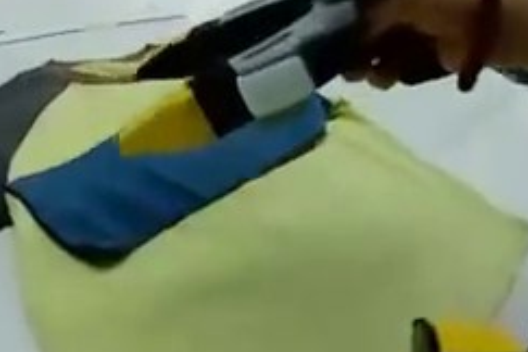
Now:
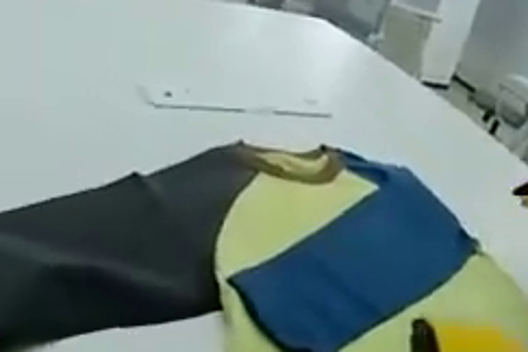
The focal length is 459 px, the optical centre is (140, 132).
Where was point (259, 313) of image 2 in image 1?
[43, 217]
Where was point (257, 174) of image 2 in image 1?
[67, 86]
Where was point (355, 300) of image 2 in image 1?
[171, 188]
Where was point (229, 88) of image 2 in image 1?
[59, 16]
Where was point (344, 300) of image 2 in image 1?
[156, 190]
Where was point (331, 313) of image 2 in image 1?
[137, 206]
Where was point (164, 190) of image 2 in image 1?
out of view
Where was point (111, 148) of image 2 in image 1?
out of view
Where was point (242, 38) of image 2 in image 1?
out of view
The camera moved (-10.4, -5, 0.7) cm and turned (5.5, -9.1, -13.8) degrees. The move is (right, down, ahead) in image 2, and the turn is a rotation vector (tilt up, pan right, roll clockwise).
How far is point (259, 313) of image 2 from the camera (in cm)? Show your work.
In image 1: (43, 217)
Lens distortion: too large to triangulate
Depth by eye ≈ 28.2 cm
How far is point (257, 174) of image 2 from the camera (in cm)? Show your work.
In image 1: (67, 86)
Lens distortion: small
Without the rotation = (67, 86) rotated by (-5.5, 9.1, 13.8) degrees = (148, 123)
Parallax in x = 148 - 257 = -109 px
Pixels from centre = 148 - 140 = 8 px
Depth = (focal length · move right - pixels from centre · move ahead) / parallax = (459 · (-10.4) - 8 · 0.7) / (-109) = (-4773.6 - 5.6) / (-109) = -4779.2 / (-109) = 43.8 cm
